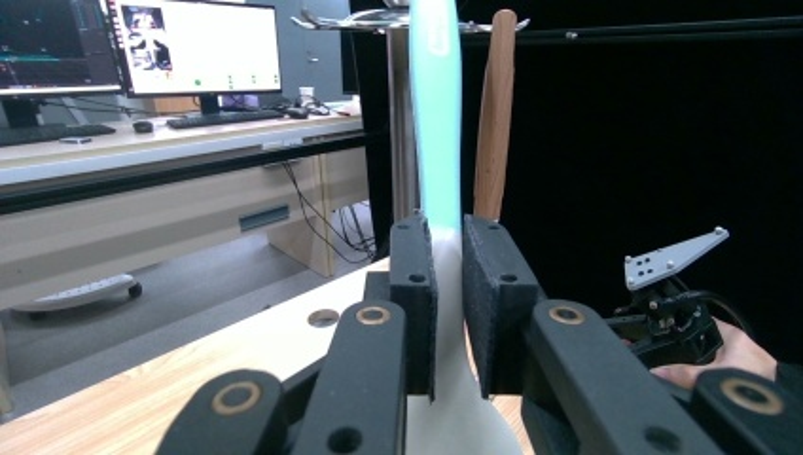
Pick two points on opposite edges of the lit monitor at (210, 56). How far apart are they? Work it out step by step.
True span ≈ 60.1 cm
Endpoints: (120, 56), (277, 56)
Span in the image = 277 − 120 = 157 px
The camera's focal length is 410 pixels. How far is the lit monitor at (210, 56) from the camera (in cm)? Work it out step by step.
Depth = focal length × true span ÷ span in the image = 410 × 60.1 ÷ 157 = 156.9 cm
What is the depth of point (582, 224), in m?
1.08
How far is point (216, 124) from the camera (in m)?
1.59
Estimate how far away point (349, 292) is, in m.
0.70
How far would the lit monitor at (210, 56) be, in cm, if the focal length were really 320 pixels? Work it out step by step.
Depth = focal length × true span ÷ span in the image = 320 × 60.1 ÷ 157 = 122.5 cm
